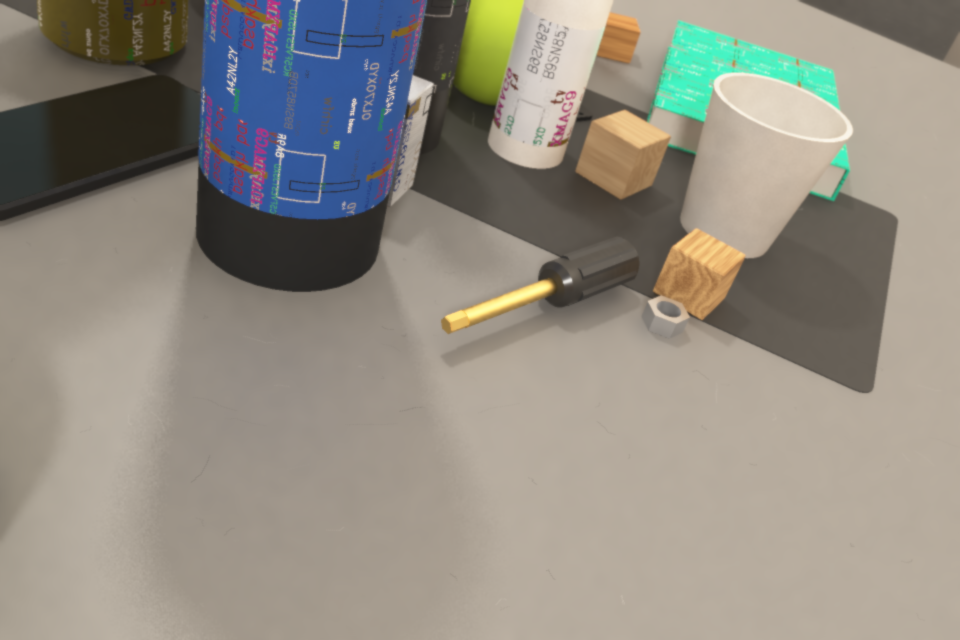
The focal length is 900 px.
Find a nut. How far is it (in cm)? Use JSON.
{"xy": [665, 317], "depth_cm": 44.5}
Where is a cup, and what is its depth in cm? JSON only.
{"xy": [758, 159], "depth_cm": 48.1}
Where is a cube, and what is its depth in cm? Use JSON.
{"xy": [619, 38], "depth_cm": 72.3}
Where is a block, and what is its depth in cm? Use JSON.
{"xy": [699, 272], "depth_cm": 45.6}
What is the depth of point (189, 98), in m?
0.511
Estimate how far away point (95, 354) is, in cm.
35.3
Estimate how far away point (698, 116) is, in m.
0.616
